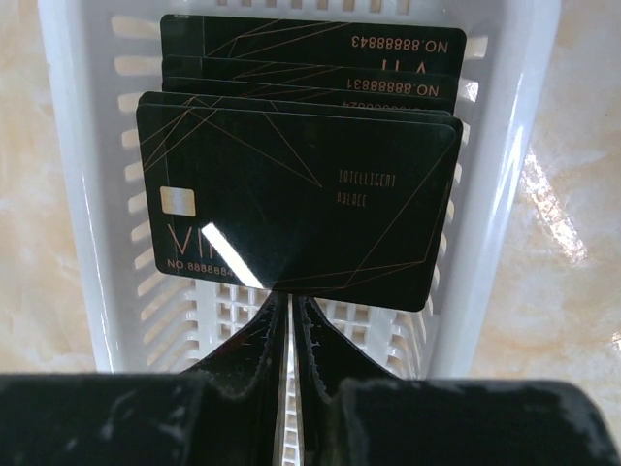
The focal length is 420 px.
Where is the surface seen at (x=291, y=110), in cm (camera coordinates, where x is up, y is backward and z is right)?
(3.2, -11.0, -0.5)

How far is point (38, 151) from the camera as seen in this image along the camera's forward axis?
15.4cm

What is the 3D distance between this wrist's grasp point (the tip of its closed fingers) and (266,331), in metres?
0.051

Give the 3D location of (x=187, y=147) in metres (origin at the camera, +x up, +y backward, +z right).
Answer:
(0.024, -0.117, -0.035)

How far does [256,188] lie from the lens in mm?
118

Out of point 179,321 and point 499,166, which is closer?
point 499,166

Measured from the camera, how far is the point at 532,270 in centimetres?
13.7

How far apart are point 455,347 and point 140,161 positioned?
10.1 cm

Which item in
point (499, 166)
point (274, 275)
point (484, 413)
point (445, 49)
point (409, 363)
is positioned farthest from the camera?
point (409, 363)

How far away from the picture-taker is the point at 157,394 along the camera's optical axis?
32 mm

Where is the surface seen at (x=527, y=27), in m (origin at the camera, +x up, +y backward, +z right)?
(0.038, -0.077, 0.040)

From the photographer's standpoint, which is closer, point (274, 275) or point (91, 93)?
point (91, 93)

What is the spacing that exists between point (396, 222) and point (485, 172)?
30mm

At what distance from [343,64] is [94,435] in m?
0.106

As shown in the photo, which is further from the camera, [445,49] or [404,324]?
[404,324]

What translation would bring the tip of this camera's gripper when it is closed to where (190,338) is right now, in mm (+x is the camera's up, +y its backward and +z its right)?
(-21, -19, -41)

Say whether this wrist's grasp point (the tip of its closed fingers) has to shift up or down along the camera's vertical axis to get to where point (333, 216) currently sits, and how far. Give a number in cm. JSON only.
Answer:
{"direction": "up", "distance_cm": 2.6}

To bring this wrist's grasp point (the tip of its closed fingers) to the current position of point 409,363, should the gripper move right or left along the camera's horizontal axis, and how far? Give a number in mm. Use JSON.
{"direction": "right", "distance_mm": 43}

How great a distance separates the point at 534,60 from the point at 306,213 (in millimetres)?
64

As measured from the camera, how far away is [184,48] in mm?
120

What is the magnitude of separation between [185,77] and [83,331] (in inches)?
5.01

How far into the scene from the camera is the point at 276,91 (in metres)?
0.119

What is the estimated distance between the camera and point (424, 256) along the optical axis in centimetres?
11.6

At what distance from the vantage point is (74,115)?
0.100 m

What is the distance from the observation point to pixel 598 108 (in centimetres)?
11.6

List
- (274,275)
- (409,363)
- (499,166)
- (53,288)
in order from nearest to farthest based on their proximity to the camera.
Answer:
(499,166) → (274,275) → (409,363) → (53,288)
